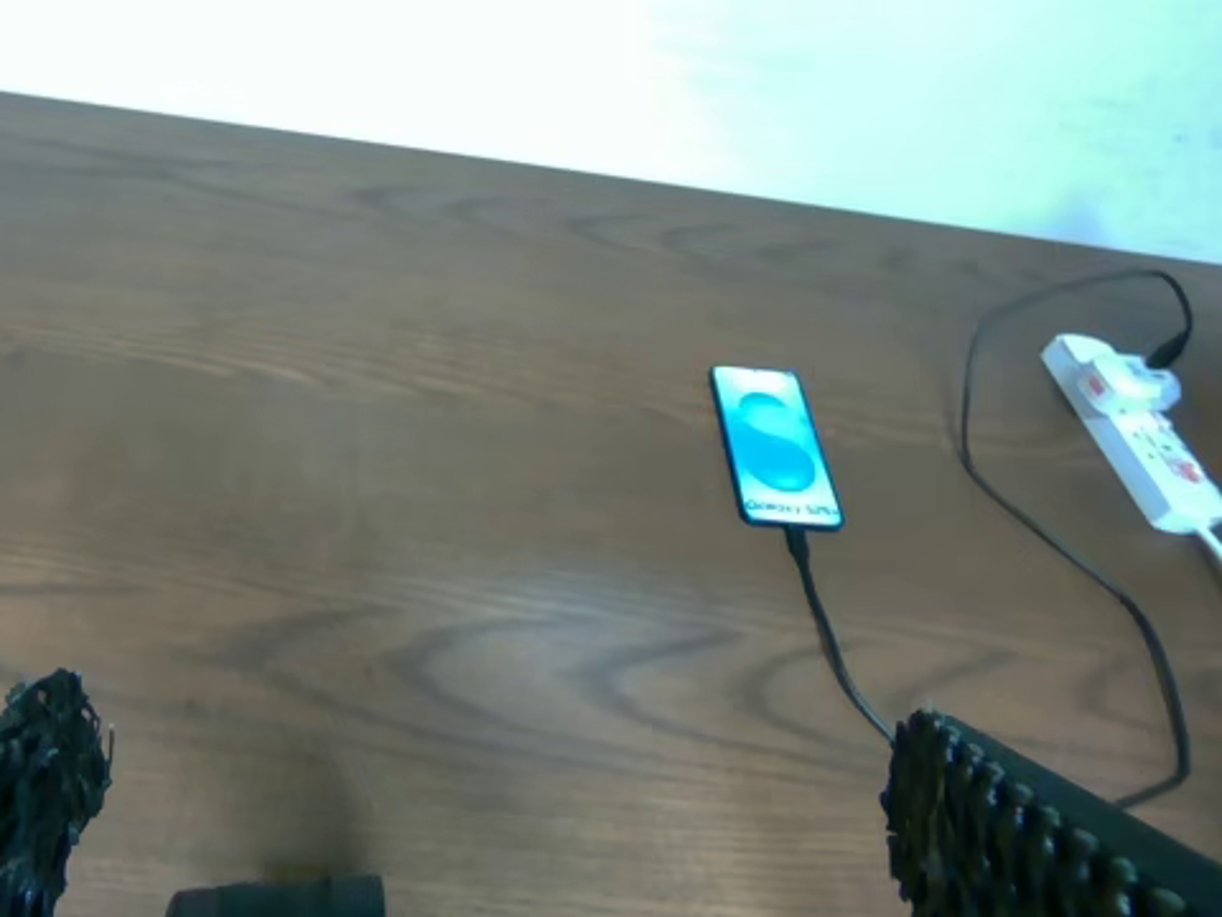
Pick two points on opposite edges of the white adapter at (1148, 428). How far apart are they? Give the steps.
Actual size ≈ 17.9 cm
Opposite edges: (1087, 337), (1213, 526)
Size in the image = √((1213 - 1087)² + (526 - 337)²) = 227 px
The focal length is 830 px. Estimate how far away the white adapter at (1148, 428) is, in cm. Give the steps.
Depth = focal length × actual size / size in the image = 830 × 17.9 / 227 = 65.4 cm
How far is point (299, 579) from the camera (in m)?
0.499
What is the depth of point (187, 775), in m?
0.418
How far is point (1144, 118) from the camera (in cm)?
83.0
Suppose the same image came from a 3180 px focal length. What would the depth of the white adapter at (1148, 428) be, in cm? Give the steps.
Depth = focal length × actual size / size in the image = 3180 × 17.9 / 227 = 250.8 cm
